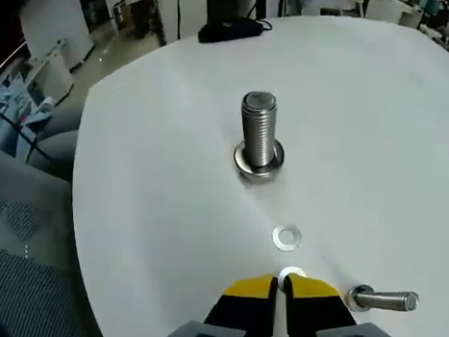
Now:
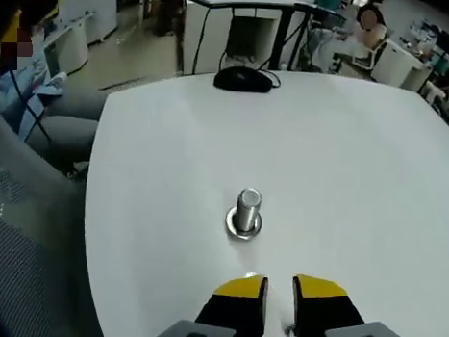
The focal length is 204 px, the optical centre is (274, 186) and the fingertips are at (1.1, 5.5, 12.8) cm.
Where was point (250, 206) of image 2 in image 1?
[261, 110]
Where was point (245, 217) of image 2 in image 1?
[258, 142]
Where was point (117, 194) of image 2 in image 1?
[106, 171]
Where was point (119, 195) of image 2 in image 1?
[108, 172]
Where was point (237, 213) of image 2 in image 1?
[247, 143]
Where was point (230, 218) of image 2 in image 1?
[239, 154]
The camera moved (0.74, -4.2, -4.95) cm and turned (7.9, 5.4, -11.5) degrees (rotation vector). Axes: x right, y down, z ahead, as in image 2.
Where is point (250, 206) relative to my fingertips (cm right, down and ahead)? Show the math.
Match in image 1: (261, 110)
Lens distortion: small
Without the rotation = (261, 110) rotated by (-7.9, -5.4, 11.5) degrees = (255, 137)
Shift in y = 137 − 206 = -69 px
Pixels from centre = 137 − 186 = -49 px
Depth = (focal length × move down − pixels from centre × move ahead) ÷ shift = (204 × (-4.2) − (-49) × (-4.95)) ÷ (-69) = (-856.8 − 242.55) ÷ (-69) = -1099.35 ÷ (-69) = 15.9 cm
Right of the camera = (x − centre x) × depth ÷ focal length = (250 − 274) × 15.9 ÷ 204 = -1.9 cm
Down from the camera = (y − centre y) × depth ÷ focal length = (206 − 186) × 15.9 ÷ 204 = 1.6 cm
Offset = (right, down, depth) − fingertips = (-1.9, 1.6, 15.9) − (1.1, 5.5, 12.8) = (-3.0, -3.9, 3.1) cm
Between the fingers? no
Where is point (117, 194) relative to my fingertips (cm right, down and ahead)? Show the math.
Match in image 1: (106, 171)
Lens distortion: too large to triangulate
Estimated depth ≈ 19.3 cm
Right of the camera ≈ -19.1 cm
Down from the camera ≈ 1.0 cm
Offset = (right, down, depth) − fingertips = (-19.1, 1.0, 19.3) − (1.1, 5.5, 12.8) = (-20.2, -4.5, 6.5) cm
Between the fingers? no
